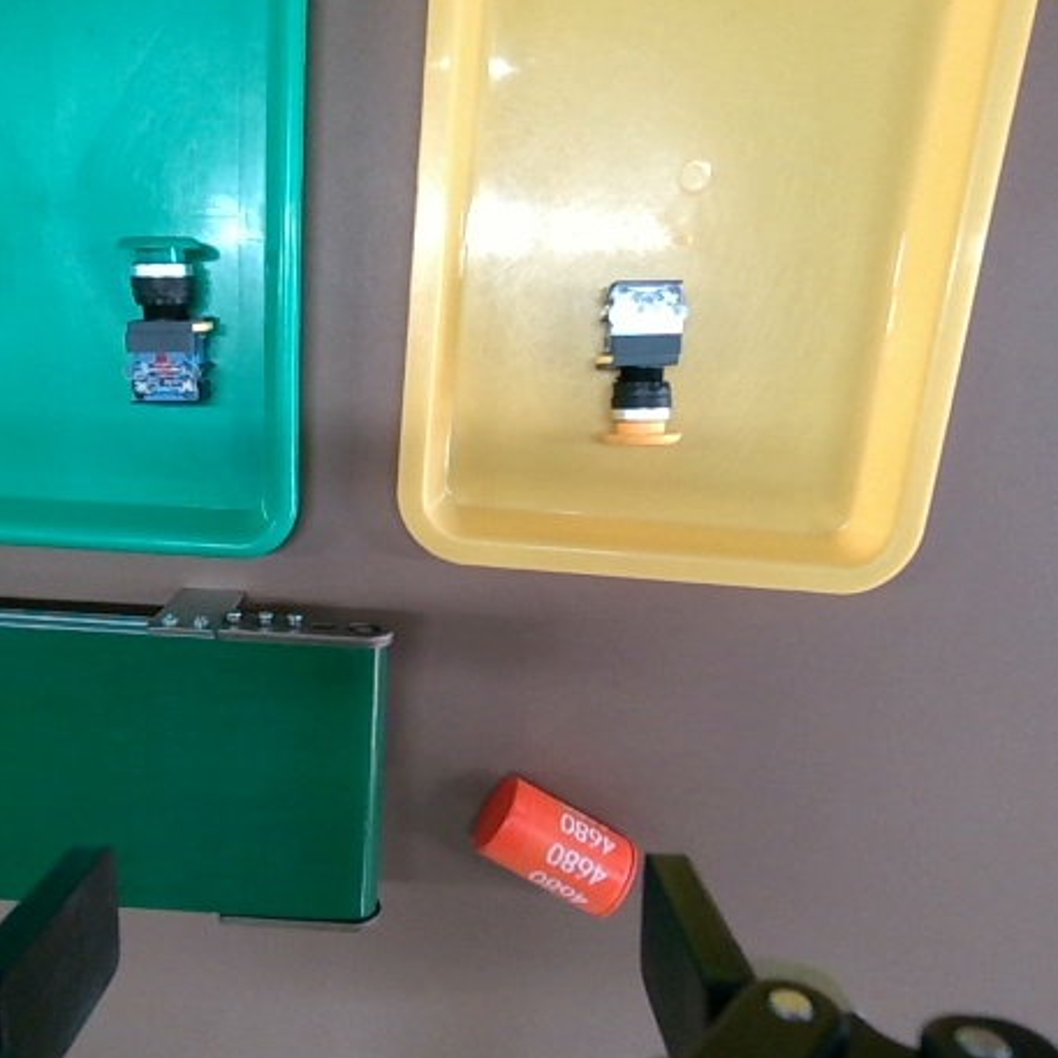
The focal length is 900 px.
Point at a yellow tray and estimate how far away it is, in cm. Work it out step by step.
Position in the image: (790, 153)
Opposite edges: (416, 258), (970, 294)
Size in pixels = sqrt((970 - 416)^2 + (294 - 258)^2) = 555 px
True size: about 26.3 cm
Distance = focal length * true size / size in pixels = 900 * 26.3 / 555 = 42.6 cm
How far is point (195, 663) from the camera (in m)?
0.428
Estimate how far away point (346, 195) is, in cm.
43.6
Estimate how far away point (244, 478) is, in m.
0.471
